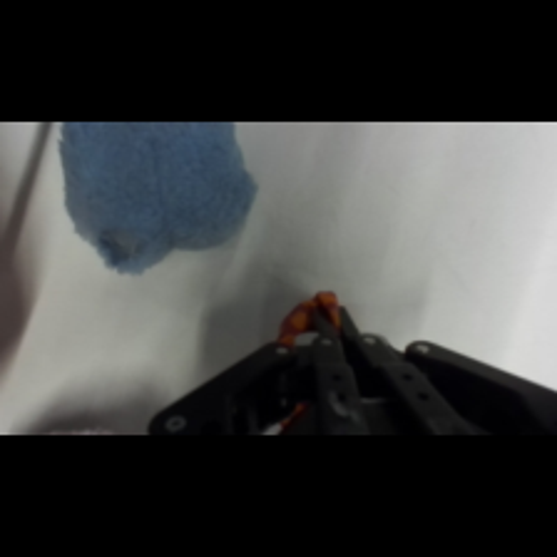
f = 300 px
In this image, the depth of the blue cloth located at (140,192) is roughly 10.1 centimetres.
